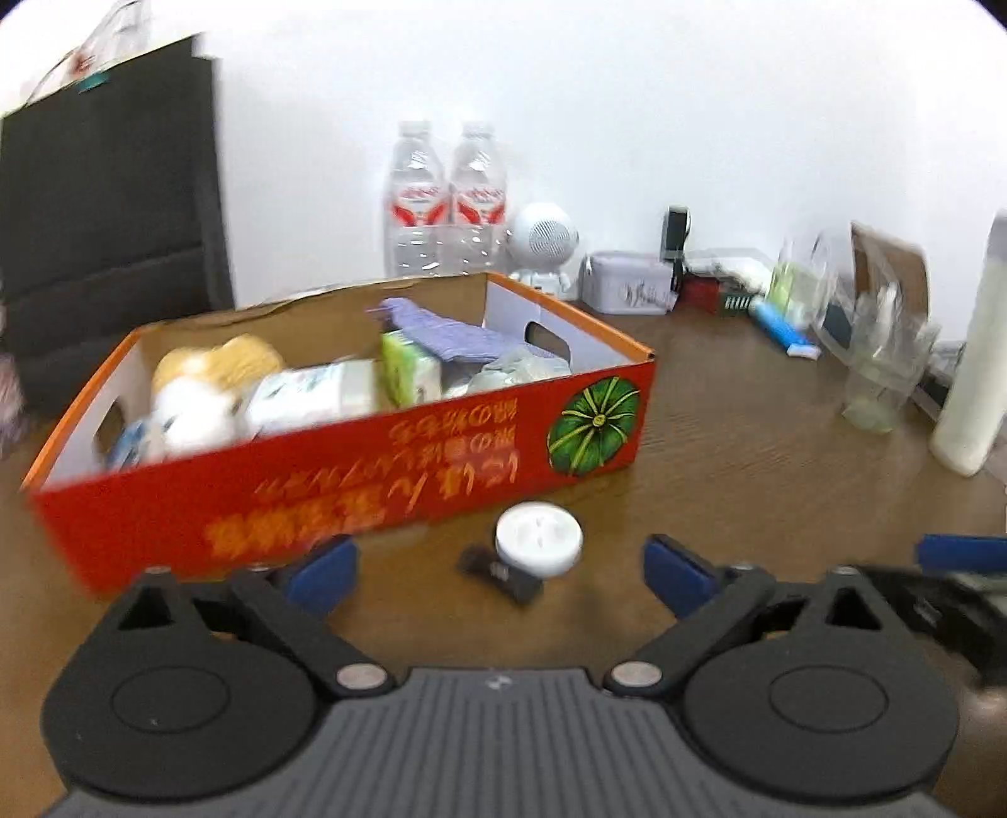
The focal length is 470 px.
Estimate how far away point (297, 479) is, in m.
0.18
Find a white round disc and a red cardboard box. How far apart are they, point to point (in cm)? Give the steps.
White round disc: pixel (540, 538), depth ≈ 21.3 cm
Red cardboard box: pixel (257, 501), depth ≈ 18.0 cm
Difference in the image plane ≈ 12.4 cm
Depth difference = 21.3 - 18.0 = 3.3 cm
Straight-line distance = √(difference in the image plane² + depth difference²) = √(12.4² + 3.3²) = 12.8 cm
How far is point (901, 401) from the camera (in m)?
0.30
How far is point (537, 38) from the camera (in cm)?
41.9
